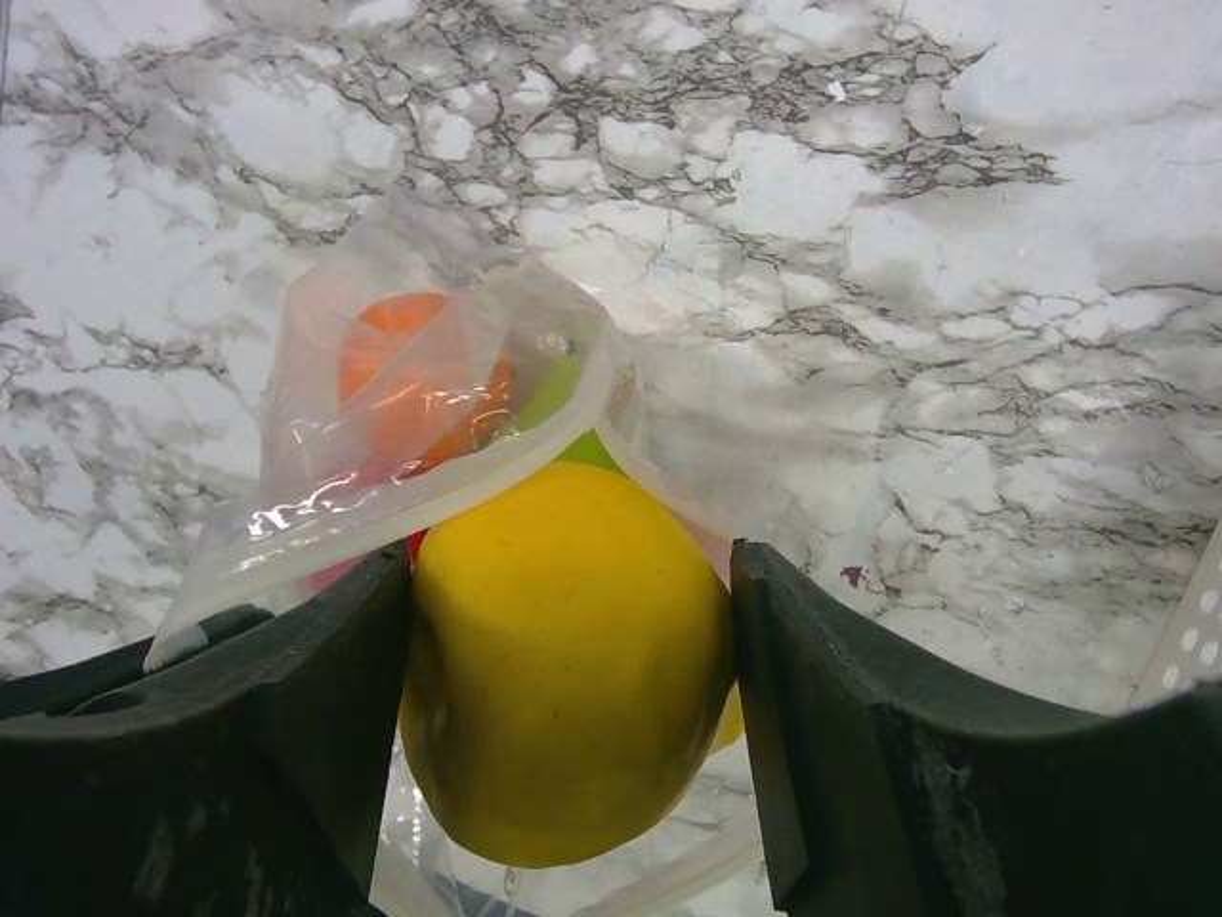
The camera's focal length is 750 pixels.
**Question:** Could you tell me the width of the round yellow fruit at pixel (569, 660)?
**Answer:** Somewhere near 58 millimeters.

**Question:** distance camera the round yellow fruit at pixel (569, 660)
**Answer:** It's 121 millimeters away.

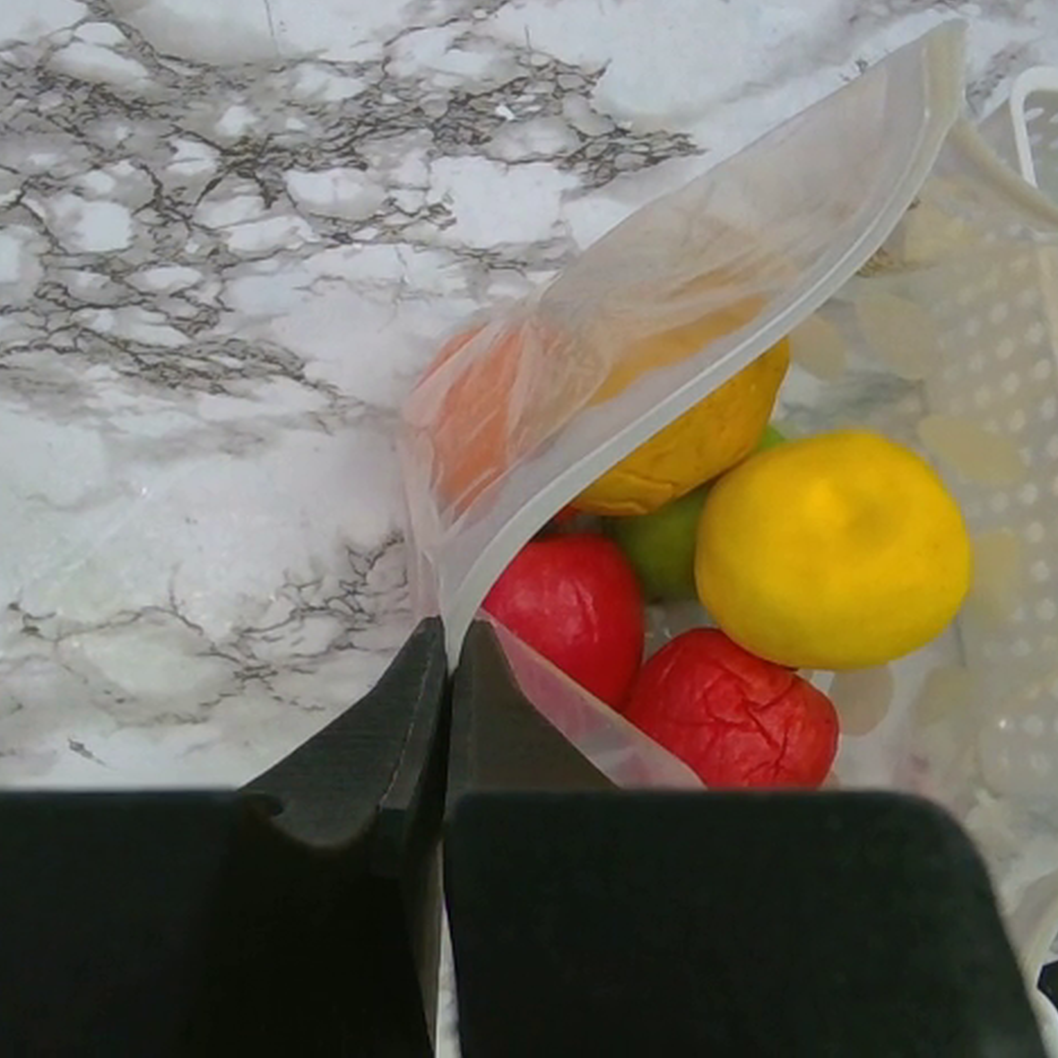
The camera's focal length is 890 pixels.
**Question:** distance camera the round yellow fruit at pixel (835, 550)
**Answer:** It's 243 millimeters away.

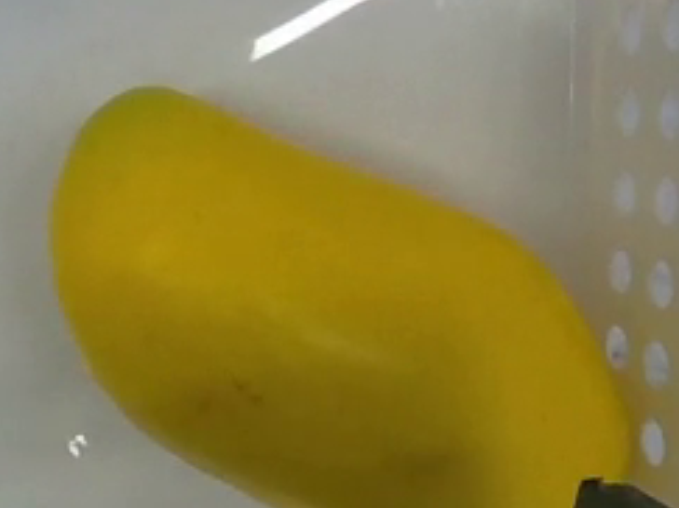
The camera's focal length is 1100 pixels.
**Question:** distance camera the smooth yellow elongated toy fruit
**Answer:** It's 172 millimeters away.

